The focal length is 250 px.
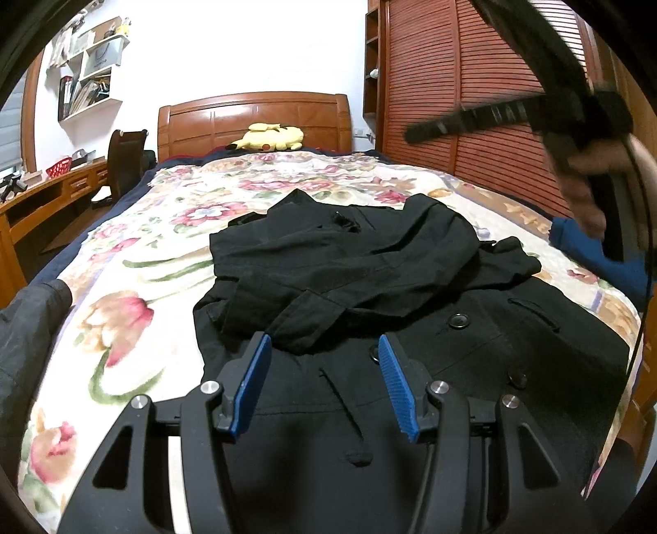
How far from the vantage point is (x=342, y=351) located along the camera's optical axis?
0.703 feet

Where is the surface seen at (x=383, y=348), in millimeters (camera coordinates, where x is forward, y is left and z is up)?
(109, -26, -34)

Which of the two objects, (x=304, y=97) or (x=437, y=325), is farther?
(x=304, y=97)

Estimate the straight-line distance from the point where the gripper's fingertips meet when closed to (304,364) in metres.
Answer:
0.075

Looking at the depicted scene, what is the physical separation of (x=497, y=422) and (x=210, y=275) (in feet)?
1.183

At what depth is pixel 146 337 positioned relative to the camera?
8.84 inches

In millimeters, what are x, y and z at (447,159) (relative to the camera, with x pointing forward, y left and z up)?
(1047, -589, 558)

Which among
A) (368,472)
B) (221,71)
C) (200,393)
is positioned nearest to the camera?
(200,393)

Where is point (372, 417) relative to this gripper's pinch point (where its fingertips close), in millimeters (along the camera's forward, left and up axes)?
(25, -32, -67)

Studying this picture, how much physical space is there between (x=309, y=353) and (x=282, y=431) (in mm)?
79

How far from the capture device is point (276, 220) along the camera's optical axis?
0.456 meters

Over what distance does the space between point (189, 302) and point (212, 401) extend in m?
0.255

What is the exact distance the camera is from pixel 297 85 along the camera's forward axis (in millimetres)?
1532

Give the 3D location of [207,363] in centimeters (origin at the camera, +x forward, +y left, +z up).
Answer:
(20.1, 10.9, -8.2)

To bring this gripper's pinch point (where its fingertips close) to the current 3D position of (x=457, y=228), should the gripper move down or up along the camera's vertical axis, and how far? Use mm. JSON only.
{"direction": "up", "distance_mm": 98}

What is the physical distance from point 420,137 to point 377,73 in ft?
5.758

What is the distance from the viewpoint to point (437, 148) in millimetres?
1103

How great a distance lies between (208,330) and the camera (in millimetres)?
233

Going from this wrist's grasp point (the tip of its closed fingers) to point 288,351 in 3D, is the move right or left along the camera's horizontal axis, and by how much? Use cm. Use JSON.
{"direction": "left", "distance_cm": 3.2}

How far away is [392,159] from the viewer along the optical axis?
150.9 cm

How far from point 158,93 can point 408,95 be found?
5.717ft

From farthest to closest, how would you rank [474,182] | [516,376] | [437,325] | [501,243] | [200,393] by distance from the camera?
[474,182]
[501,243]
[437,325]
[516,376]
[200,393]

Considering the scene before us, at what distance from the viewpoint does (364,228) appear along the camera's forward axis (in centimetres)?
45.9

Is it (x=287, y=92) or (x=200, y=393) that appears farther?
(x=287, y=92)

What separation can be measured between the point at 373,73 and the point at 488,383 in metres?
1.942

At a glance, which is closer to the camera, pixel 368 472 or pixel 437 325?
pixel 368 472

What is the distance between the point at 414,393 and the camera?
74 mm
